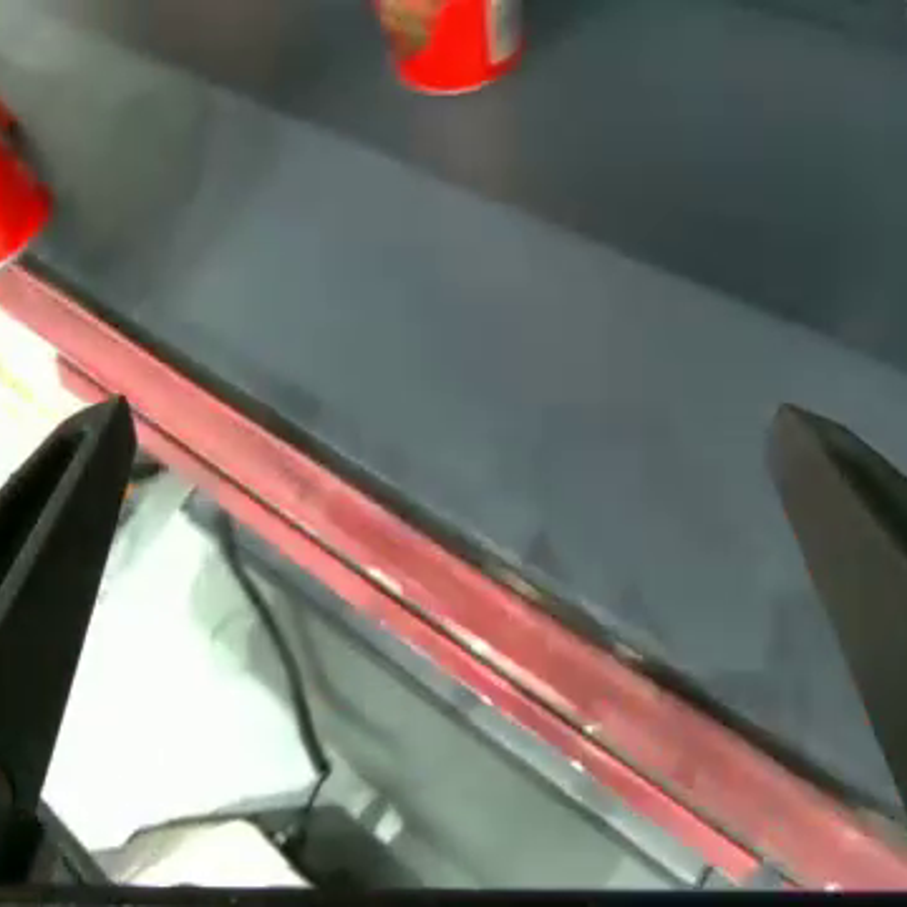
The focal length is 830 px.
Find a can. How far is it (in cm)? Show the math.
Pixel: (447, 59)
Edge pixels: (391, 46), (520, 46)
Size in the image = 520 - 391 = 129 px
Real size ≈ 6.4 cm
Depth = focal length * real size / size in the image = 830 * 6.4 / 129 = 41.2 cm
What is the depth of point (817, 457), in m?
0.108
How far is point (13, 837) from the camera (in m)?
0.064
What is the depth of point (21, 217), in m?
0.349
